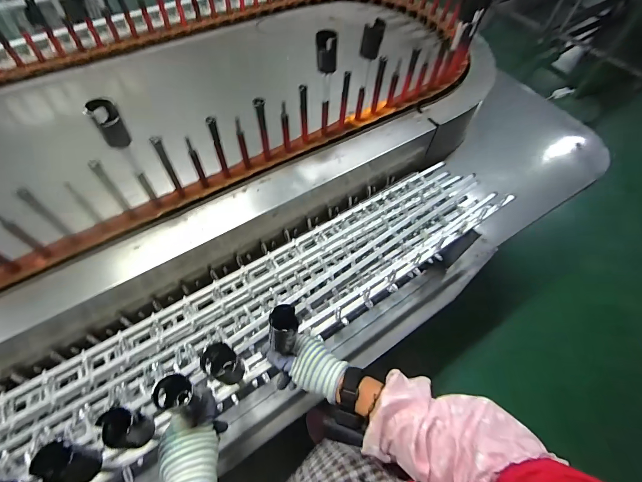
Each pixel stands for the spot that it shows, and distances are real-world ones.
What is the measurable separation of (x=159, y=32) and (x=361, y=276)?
0.98 meters

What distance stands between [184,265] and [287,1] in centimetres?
102.9

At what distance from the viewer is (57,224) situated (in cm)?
57.1

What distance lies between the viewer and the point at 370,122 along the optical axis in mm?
822

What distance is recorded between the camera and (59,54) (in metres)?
0.90

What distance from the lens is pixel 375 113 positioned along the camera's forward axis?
2.751 ft

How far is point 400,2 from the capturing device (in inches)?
47.04

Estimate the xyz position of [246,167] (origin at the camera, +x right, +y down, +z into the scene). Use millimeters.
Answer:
(-164, -162, 711)

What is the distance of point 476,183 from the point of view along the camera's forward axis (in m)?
0.92

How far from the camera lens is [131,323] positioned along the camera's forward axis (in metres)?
0.67

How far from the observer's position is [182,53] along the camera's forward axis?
1.07m

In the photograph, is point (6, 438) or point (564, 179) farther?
point (564, 179)

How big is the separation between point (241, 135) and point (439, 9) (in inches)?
37.52

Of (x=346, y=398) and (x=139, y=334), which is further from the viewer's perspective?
(x=139, y=334)

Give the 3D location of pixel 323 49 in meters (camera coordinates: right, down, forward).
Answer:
(0.006, -0.373, 0.628)

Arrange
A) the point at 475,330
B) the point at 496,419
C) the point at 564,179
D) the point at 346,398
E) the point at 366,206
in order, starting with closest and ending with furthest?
the point at 496,419, the point at 346,398, the point at 366,206, the point at 564,179, the point at 475,330

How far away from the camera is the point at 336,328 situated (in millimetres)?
724

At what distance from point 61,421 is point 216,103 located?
3.452ft

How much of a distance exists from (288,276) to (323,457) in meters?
0.37

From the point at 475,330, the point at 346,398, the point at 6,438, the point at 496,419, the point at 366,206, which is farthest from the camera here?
the point at 475,330

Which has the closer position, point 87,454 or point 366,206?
point 87,454

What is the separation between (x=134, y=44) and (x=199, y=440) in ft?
3.62

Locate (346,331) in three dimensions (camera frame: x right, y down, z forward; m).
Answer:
(0.059, 0.207, 0.742)
